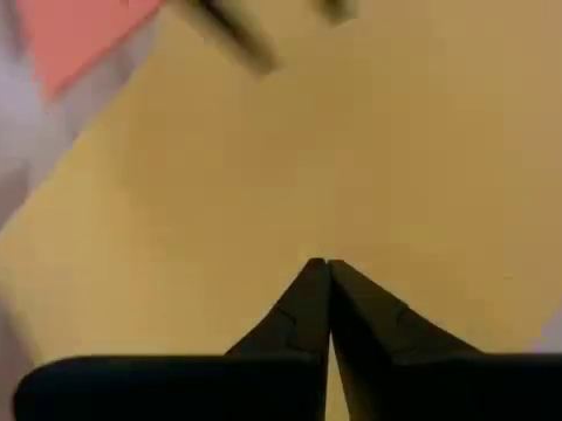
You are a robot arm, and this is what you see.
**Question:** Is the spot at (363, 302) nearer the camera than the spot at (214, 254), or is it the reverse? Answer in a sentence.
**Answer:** The spot at (363, 302) and the spot at (214, 254) differ in depth, and the closer of them is the spot at (363, 302).

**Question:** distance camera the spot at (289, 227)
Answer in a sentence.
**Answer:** Seen from the camera, the spot at (289, 227) lies at a depth of 0.167 m.

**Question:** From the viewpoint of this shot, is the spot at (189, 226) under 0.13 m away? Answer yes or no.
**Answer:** no

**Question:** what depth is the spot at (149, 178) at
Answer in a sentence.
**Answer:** The distance from the camera to the spot at (149, 178) is 0.204 m.

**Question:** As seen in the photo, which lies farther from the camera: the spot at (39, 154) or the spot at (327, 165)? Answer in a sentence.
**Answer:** Comparing the spot at (327, 165) and the spot at (39, 154), the more distant object is the spot at (39, 154).

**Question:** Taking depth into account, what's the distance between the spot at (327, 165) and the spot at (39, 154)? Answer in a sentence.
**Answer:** As the crow flies, the spot at (327, 165) to the spot at (39, 154) is 0.190 m.

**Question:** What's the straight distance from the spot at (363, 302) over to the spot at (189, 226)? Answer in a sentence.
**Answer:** Between the spot at (363, 302) and the spot at (189, 226), the distance is 0.128 m.

